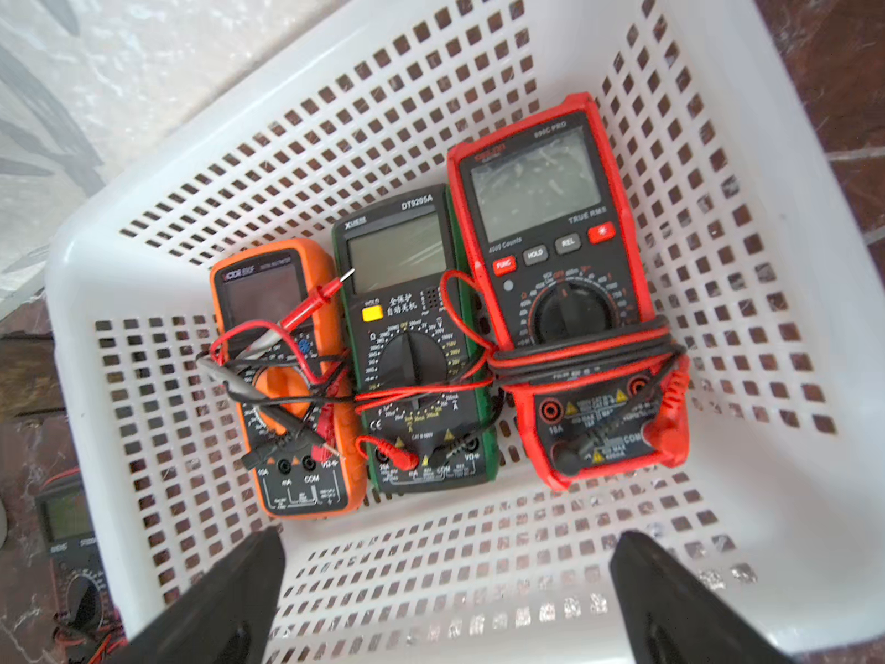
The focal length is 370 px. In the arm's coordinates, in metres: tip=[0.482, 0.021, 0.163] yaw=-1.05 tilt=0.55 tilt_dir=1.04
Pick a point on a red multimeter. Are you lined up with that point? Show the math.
Red multimeter: pixel (588, 358)
Spot straight below the gripper: (517, 420)
Error right in the image: about 0.039 m
Error up in the image: about 0.041 m
Image right, in the arm's axes = (cos(yaw), sin(yaw)) = (cos(-1.05), sin(-1.05)) = (0.498, -0.867)
Image up, in the arm's axes = (-sin(yaw), cos(yaw)) = (0.867, 0.498)
Move = error right * image right + error up * image up = 0.039 * (0.498, -0.867) + 0.041 * (0.867, 0.498) = (0.055, -0.013) m
Goal = tip + move = (0.482, 0.021) + (0.055, -0.013) = (0.537, 0.008) m
Distance to move = sqrt(0.055^2 + (-0.013)^2) = 0.057 m
Lined up (within 0.02 m)? 0.057 >= 0.02, so no
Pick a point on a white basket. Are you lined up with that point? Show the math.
White basket: pixel (806, 515)
Spot straight below the gripper: (517, 420)
Error right in the image: about 0.109 m
Error up in the image: about -0.008 m
Image right, in the arm's axes = (cos(yaw), sin(yaw)) = (cos(-1.05), sin(-1.05)) = (0.498, -0.867)
Image up, in the arm's axes = (-sin(yaw), cos(yaw)) = (0.867, 0.498)
Move = error right * image right + error up * image up = 0.109 * (0.498, -0.867) + (-0.008) * (0.867, 0.498) = (0.047, -0.098) m
Goal = tip + move = (0.482, 0.021) + (0.047, -0.098) = (0.529, -0.077) m
Distance to move = sqrt(0.047^2 + (-0.098)^2) = 0.109 m
Lined up (within 0.02 m)? 0.109 >= 0.02, so no
